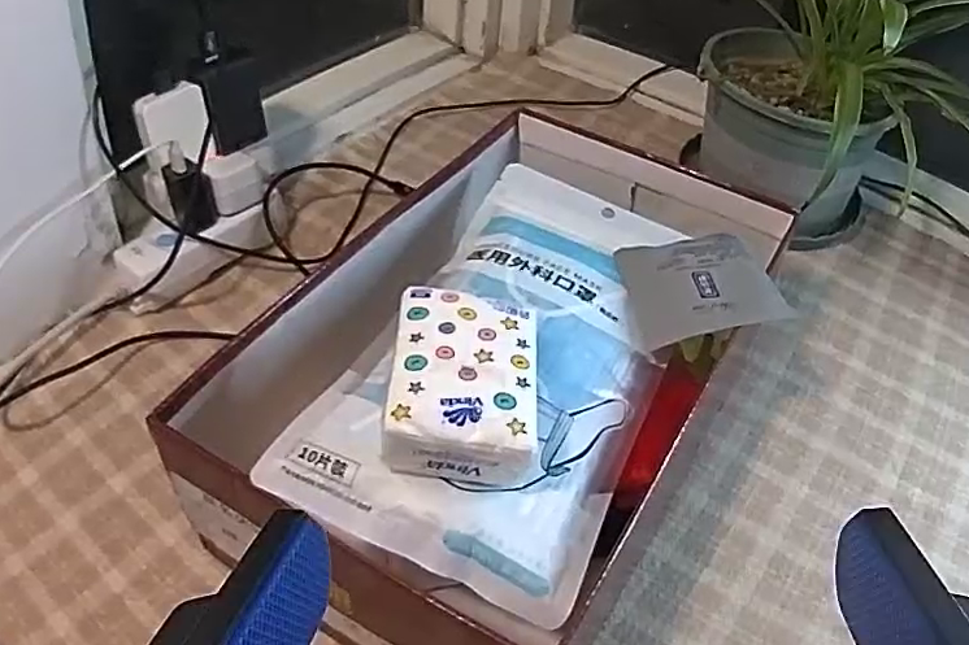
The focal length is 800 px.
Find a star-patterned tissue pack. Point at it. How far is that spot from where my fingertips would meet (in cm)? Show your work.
Where the fingertips would meet: pixel (582, 513), depth ≈ 13.1 cm
Star-patterned tissue pack: pixel (463, 386), depth ≈ 27.6 cm
Ahead = object depth − fingertip depth = 27.6 − 13.1 = 14.5 cm
Right of the fingertips ≈ -4.2 cm
Down from the fingertips ≈ -0.7 cm
Straight-line distance = √(ahead² + right² + down²) = √(14.5² + (-4.2)² + (-0.7)²) = 15.1 cm
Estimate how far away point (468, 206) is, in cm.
48.1
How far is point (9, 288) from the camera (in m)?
0.390
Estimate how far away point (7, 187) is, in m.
0.365
